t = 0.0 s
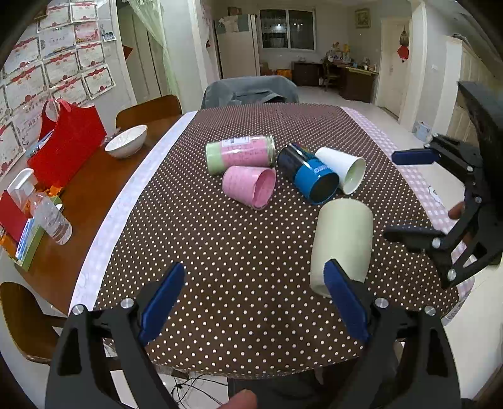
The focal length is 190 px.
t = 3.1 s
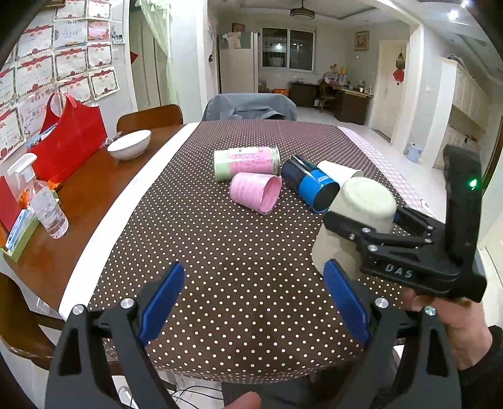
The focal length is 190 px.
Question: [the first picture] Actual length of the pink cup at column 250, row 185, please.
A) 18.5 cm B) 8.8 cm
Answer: B

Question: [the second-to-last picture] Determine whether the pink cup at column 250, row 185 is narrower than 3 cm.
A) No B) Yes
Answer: A

